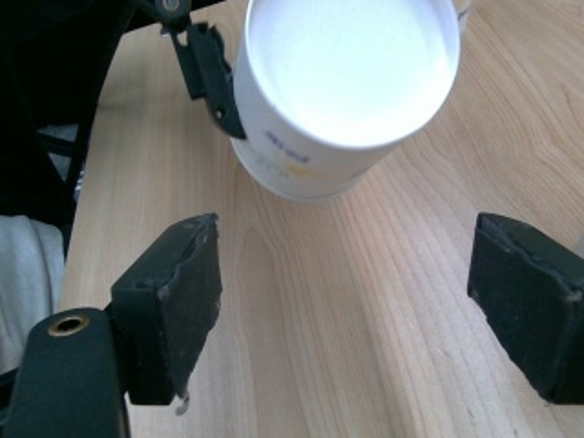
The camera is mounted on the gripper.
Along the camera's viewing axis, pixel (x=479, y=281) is 3.7 inches out.
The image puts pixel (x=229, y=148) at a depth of 11.7 inches.
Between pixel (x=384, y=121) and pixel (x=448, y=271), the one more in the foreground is pixel (x=384, y=121).
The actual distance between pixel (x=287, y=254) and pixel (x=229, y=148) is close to 4.2 inches.
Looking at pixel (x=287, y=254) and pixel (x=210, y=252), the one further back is pixel (x=287, y=254).
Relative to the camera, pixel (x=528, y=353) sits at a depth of 3.0 inches.
